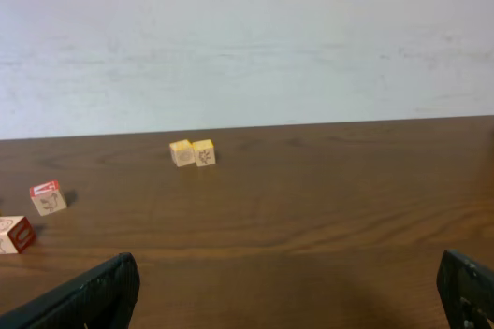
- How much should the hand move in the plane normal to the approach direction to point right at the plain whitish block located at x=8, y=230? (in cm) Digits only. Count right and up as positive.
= -28.5, -11.9
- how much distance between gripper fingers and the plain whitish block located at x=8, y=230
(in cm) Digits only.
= 36.0
